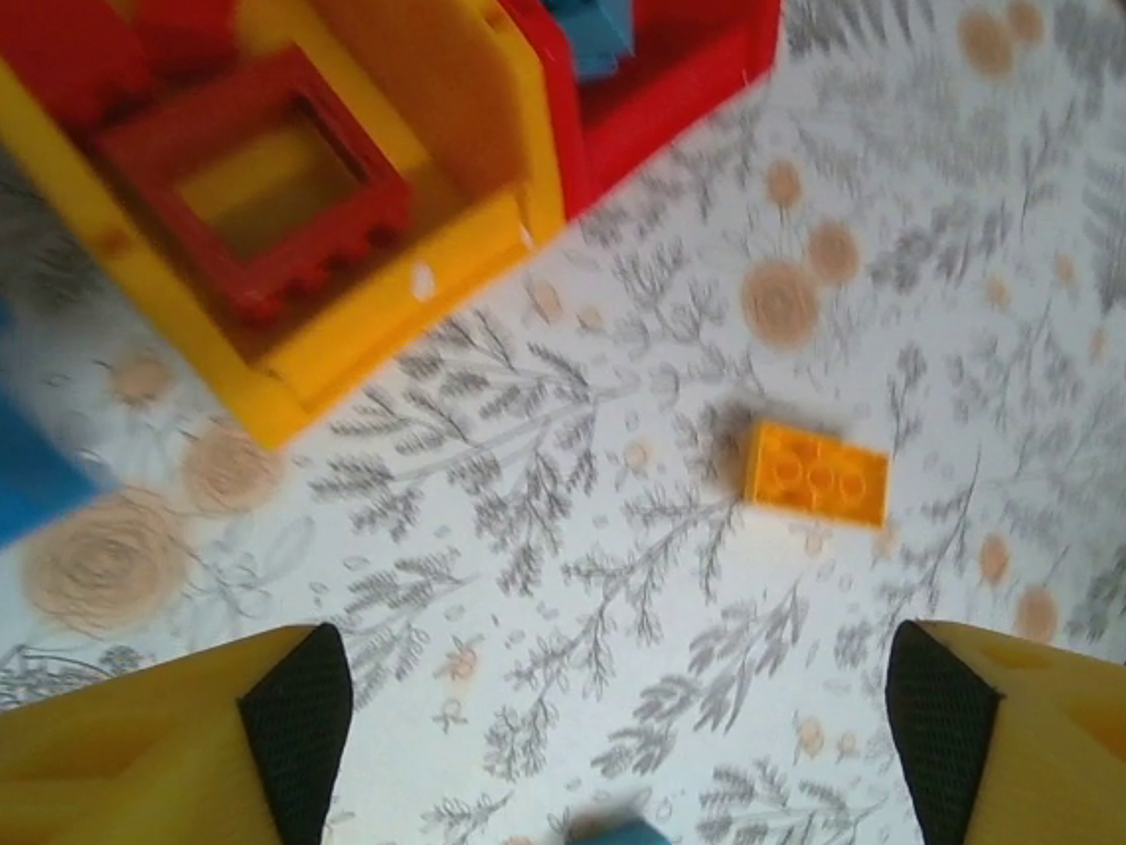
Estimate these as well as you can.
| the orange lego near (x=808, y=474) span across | 0.03 meters. |
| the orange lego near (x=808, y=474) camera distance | 0.30 meters. |
